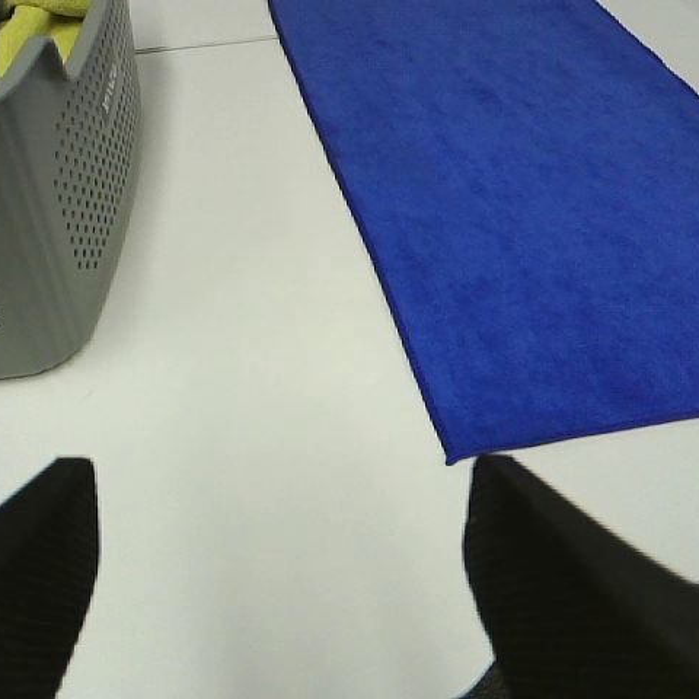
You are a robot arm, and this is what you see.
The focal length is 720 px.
Prompt: How close are the fingertips to the yellow-green cloth at pixel <38, 22>, distance-wise (centimetres)? Leave out the unit.
Response: 43.6

